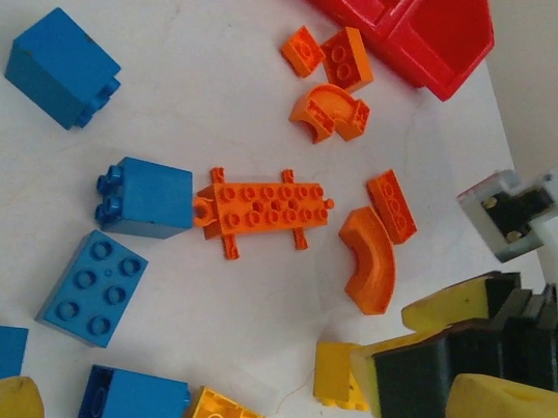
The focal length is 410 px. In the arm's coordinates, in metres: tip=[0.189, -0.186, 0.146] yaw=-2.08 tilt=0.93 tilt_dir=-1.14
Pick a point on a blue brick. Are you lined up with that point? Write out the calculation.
Blue brick: at (62, 70)
Spot straight below the gripper: (75, 375)
Offset right in the image ≈ -0.027 m
Offset up in the image ≈ 0.136 m
Image right, in the arm's axes = (cos(yaw), sin(yaw)) = (cos(-2.08), sin(-2.08)) = (-0.487, -0.873)
Image up, in the arm's axes = (-sin(yaw), cos(yaw)) = (0.873, -0.487)
Move = offset right * image right + offset up * image up = -0.027 * (-0.487, -0.873) + 0.136 * (0.873, -0.487) = (0.132, -0.043) m
New position = tip + move = (0.189, -0.186) + (0.132, -0.043) = (0.321, -0.229) m
Distance to move = sqrt(0.132^2 + (-0.043)^2) = 0.139 m
Lined up (within 0.02 m)? 0.139 >= 0.02, so no
